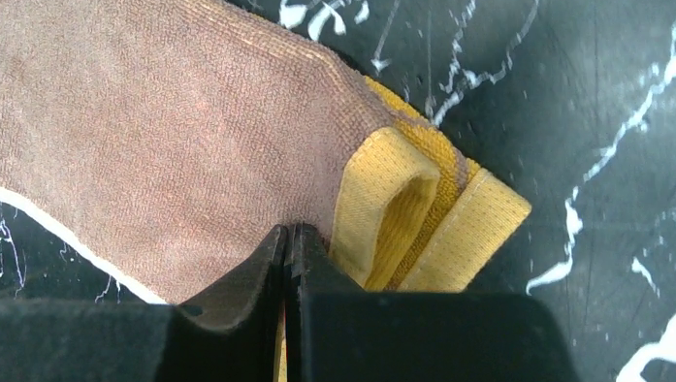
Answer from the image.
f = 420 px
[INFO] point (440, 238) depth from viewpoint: 12.0 cm
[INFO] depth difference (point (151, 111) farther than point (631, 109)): 4.2 cm
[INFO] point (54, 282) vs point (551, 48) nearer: Point (551, 48)
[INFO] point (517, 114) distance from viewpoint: 12.1 cm
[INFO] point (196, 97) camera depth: 14.4 cm
